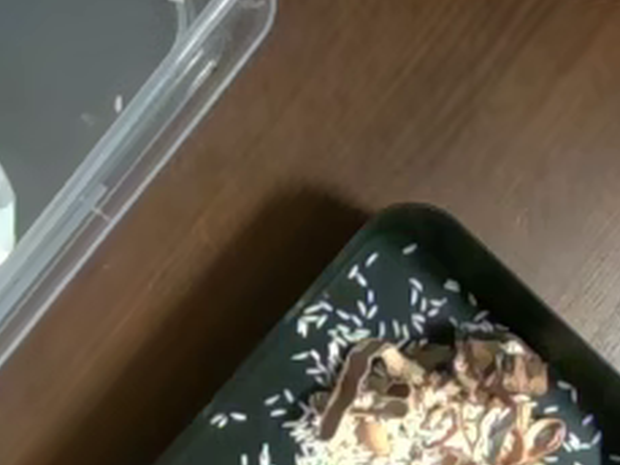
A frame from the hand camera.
### What's the 3D distance the spot at pixel (415, 52) to the spot at pixel (288, 344) (centimetres)?
13.4 cm

### How far off is the spot at pixel (307, 131) from whoever took this picture (centimetres)?
37.2 cm

### What's the distance from my viewpoint to the spot at pixel (415, 52) (centimetres)?
37.8 cm

### At what distance from the camera does the spot at pixel (421, 306) appear (centimetres)?
36.7 cm

### I want to know how far the spot at pixel (150, 444) is from the camera. Measure in centimetres.
36.0 cm

